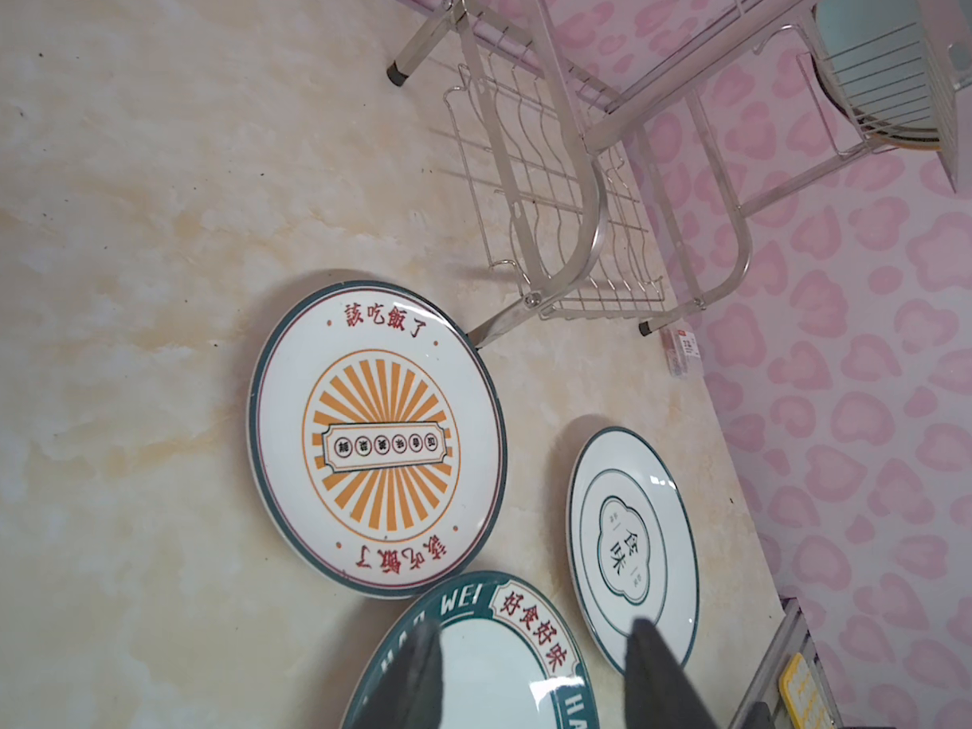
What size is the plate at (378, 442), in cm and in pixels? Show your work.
True size ≈ 17.4 cm
Edges: (320, 290), (432, 584)
Size in the image = sqrt((432 - 320)^2 + (584 - 290)^2) = 315 px
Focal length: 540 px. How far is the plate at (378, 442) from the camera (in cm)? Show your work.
Distance = focal length * true size / size in the image = 540 * 17.4 / 315 = 29.8 cm
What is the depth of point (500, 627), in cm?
34.4
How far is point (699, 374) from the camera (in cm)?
70.7
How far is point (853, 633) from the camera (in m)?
0.72
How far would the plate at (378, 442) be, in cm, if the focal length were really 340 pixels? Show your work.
Distance = focal length * true size / size in the image = 340 * 17.4 / 315 = 18.8 cm
